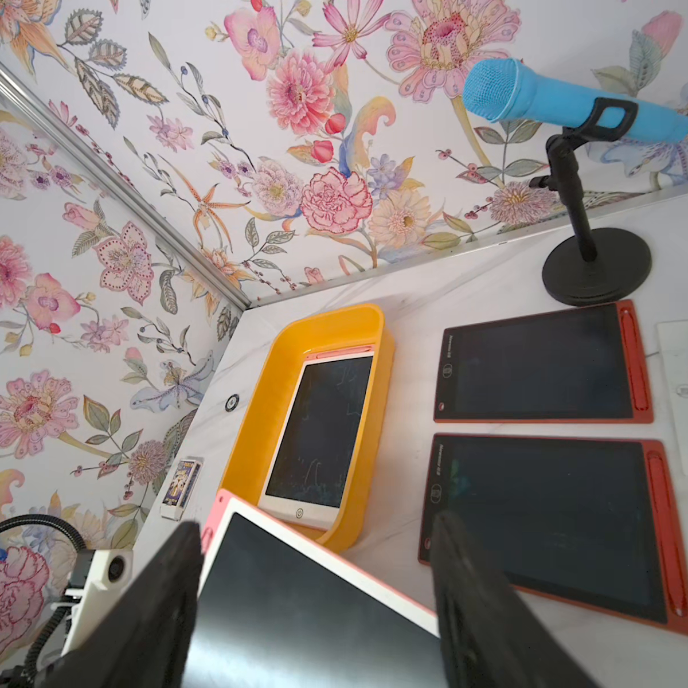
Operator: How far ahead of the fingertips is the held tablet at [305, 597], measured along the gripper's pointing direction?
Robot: 4.2 in in the pointing direction.
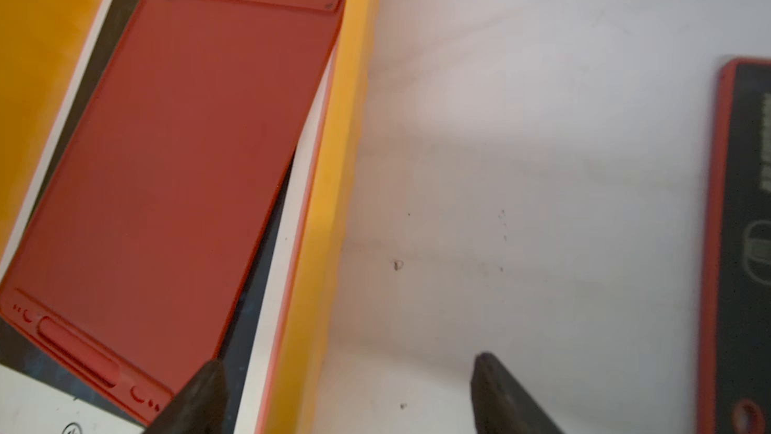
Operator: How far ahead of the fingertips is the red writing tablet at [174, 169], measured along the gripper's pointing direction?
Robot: 3.9 in in the pointing direction.
